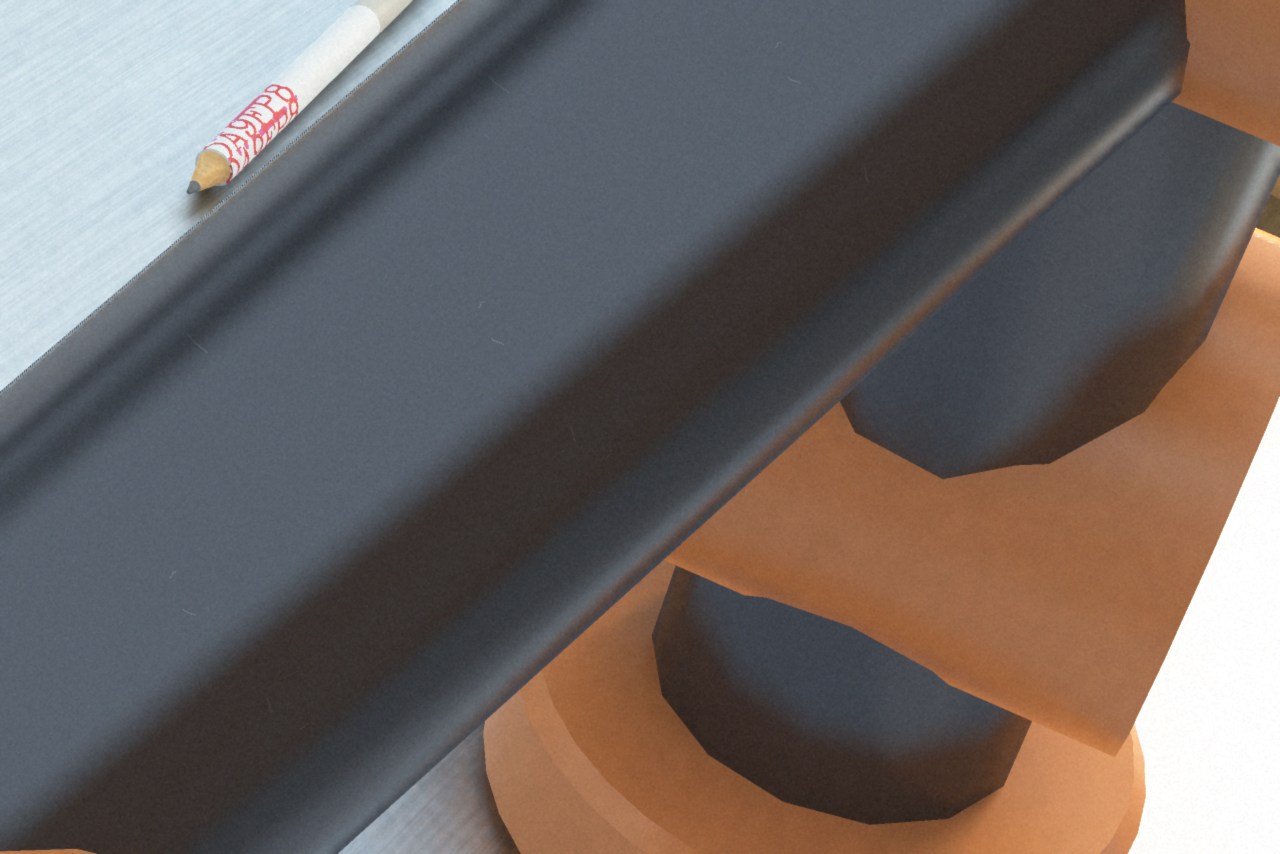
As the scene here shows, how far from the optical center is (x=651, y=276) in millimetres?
482

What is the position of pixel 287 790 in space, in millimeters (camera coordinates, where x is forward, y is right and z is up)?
(480, -47, -48)

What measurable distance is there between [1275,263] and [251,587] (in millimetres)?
266

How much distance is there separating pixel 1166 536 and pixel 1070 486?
1.9 cm

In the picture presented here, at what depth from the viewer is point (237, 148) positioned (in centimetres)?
88.7

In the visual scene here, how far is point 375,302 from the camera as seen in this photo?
0.48 metres

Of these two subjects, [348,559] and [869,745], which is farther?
[869,745]

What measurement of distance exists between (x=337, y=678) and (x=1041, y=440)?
0.20 metres

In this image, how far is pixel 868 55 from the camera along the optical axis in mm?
488

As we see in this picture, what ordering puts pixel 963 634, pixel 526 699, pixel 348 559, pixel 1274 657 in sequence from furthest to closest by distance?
pixel 1274 657
pixel 526 699
pixel 963 634
pixel 348 559

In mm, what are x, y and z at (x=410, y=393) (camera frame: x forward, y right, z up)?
(475, -30, 4)

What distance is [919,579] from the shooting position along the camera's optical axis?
663 millimetres

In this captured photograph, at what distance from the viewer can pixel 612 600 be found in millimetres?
510

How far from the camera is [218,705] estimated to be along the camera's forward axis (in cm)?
47.0

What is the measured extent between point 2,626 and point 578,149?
98mm

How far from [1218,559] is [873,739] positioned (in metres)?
0.20

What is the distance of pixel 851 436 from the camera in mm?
654

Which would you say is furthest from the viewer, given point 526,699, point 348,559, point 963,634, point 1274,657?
point 1274,657

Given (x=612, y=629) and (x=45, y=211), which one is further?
(x=45, y=211)

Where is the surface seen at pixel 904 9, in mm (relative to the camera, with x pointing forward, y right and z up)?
(489, 36, 56)

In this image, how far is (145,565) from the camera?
469mm

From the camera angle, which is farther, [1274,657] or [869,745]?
[1274,657]

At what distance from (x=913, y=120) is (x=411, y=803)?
287 millimetres
